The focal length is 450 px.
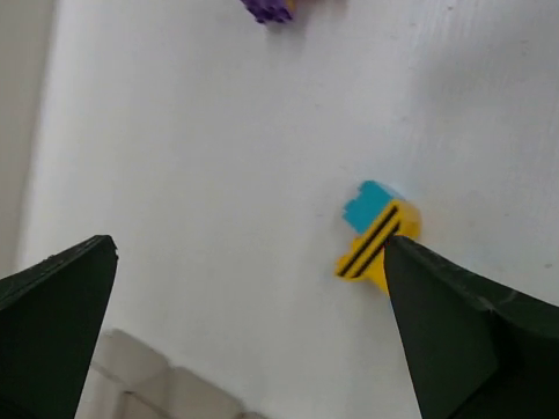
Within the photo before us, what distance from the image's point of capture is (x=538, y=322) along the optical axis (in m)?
0.079

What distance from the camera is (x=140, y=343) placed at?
0.415m

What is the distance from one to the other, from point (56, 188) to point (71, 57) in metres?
0.135

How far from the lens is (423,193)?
306mm

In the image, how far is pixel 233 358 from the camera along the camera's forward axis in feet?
1.226

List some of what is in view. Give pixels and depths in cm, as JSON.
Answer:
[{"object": "white table", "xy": [237, 166], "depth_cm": 36.7}]

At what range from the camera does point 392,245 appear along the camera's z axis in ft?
0.476

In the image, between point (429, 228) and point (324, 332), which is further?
point (324, 332)

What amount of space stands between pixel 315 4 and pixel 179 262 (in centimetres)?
23.8

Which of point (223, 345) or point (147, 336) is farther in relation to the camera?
point (147, 336)

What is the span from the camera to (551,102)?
27.3 cm

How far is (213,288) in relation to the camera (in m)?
0.381

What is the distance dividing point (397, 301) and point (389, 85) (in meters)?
0.212

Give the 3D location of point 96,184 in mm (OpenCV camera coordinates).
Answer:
(-179, -24, 437)

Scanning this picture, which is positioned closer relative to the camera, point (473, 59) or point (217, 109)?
point (473, 59)

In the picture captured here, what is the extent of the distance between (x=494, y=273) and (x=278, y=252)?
0.496ft

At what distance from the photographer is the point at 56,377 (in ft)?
0.361

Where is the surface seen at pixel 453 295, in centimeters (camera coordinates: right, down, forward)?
(3.7, 1.8, 9.8)
